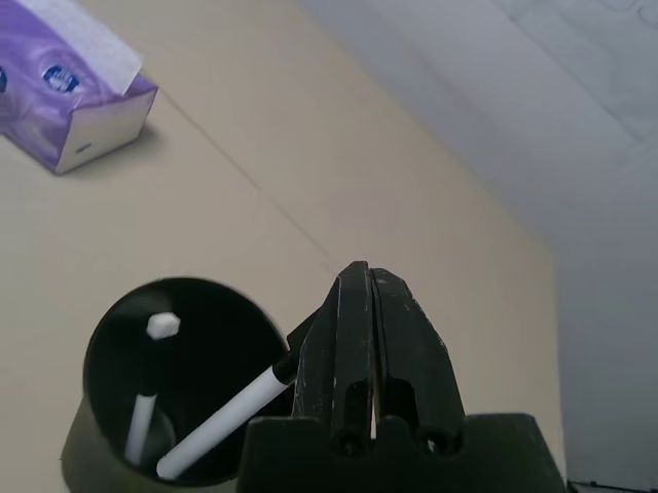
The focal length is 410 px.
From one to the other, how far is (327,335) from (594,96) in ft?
3.459

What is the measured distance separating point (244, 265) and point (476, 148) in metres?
0.876

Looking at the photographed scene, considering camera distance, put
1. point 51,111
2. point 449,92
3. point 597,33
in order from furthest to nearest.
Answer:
point 449,92, point 597,33, point 51,111

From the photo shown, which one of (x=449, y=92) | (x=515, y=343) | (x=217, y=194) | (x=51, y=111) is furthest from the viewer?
(x=449, y=92)

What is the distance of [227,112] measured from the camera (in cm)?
49.8

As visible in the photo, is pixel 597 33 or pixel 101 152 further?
pixel 597 33

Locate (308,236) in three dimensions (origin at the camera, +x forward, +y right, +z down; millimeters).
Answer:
(447, -17, -10)

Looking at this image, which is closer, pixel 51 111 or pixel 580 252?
pixel 51 111

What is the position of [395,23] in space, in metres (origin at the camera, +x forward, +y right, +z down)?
(0.982, 0.173, -0.543)

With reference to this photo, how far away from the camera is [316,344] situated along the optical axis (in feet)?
0.297

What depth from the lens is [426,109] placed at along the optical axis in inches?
41.57

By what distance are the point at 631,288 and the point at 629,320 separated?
0.446 ft

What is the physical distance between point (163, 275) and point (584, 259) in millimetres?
1202

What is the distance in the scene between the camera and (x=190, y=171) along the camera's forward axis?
0.396 m

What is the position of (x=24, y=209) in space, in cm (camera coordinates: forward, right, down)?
(27.2, -20.4, -2.5)

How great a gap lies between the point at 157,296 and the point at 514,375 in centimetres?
51.5

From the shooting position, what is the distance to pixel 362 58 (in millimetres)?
1066

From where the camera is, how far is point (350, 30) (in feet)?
3.442

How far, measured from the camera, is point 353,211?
539mm

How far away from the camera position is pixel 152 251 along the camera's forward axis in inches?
12.37

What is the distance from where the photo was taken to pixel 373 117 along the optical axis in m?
0.823

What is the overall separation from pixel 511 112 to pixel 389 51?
1.110 feet
